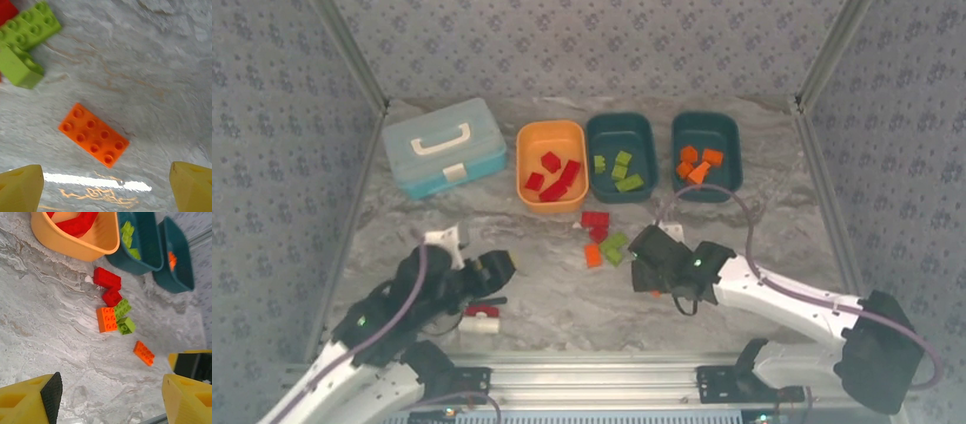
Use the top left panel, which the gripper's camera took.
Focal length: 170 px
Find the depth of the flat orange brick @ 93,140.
roughly 16.1 centimeters

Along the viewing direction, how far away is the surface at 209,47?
roughly 16.7 centimeters

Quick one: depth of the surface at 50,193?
roughly 17.2 centimeters

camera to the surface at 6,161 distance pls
roughly 17.5 centimeters

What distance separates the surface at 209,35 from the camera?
roughly 16.7 centimeters

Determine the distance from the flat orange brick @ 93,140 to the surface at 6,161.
roughly 9.5 centimeters

